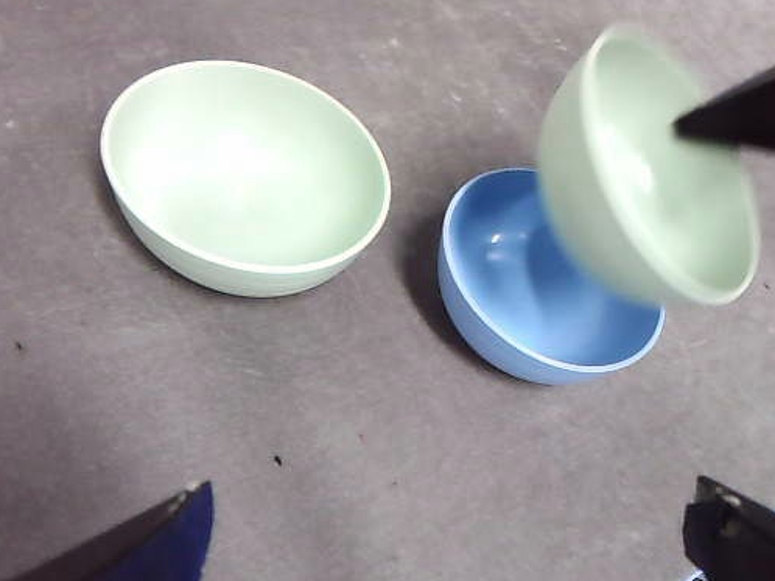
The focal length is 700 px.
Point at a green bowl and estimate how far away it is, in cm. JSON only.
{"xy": [651, 207], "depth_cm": 40.3}
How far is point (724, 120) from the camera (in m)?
0.359
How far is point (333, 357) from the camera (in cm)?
37.4
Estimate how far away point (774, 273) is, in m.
0.555
